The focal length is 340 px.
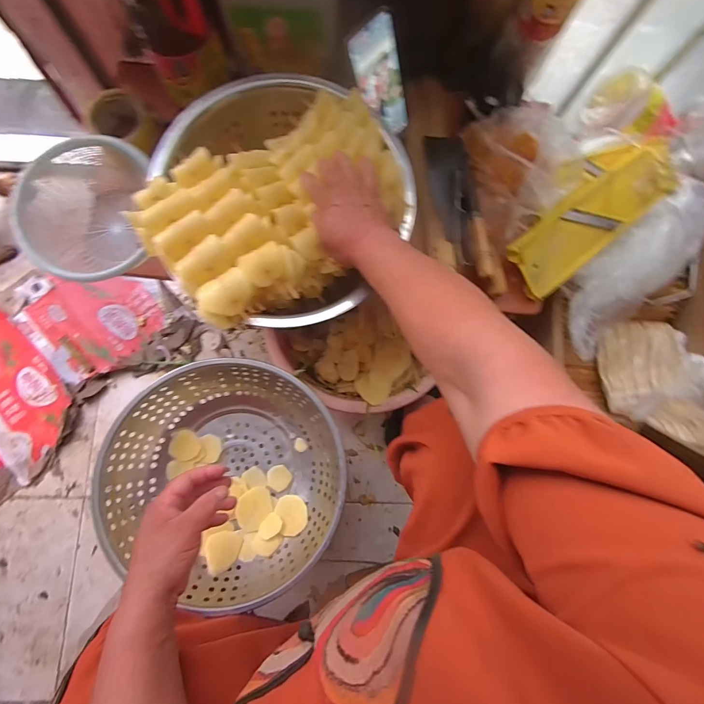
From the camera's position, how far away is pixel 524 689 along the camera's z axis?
167mm

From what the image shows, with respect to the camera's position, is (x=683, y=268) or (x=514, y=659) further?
(x=683, y=268)

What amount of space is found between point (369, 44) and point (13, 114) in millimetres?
1190

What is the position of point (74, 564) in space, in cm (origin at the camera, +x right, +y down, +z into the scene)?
(-59.0, 45.2, 69.5)

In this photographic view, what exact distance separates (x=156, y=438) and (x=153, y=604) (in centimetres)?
27.7

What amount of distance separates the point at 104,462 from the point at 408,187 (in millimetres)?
562

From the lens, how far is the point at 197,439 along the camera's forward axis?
0.554 metres

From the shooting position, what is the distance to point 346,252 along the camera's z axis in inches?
15.72

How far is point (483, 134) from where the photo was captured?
1.856ft

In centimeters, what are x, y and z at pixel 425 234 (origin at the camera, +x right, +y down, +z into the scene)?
(11.7, -18.8, 56.5)

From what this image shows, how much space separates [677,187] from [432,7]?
55.5 centimetres

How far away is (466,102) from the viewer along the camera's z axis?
61.4 cm

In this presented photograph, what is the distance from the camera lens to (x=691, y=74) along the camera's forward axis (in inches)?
27.03

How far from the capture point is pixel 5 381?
2.458 feet

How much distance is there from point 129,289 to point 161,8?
56.7 centimetres

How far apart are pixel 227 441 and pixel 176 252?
0.307 metres

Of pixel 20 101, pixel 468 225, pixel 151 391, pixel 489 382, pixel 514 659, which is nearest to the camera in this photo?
pixel 514 659

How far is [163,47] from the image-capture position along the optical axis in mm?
480

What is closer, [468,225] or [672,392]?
[468,225]

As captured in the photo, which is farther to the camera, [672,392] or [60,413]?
[60,413]

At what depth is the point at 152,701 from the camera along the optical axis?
10.50 inches

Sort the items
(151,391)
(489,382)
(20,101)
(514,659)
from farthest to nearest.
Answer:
(20,101), (151,391), (489,382), (514,659)

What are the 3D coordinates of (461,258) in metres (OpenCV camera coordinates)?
(0.171, -0.146, 0.550)
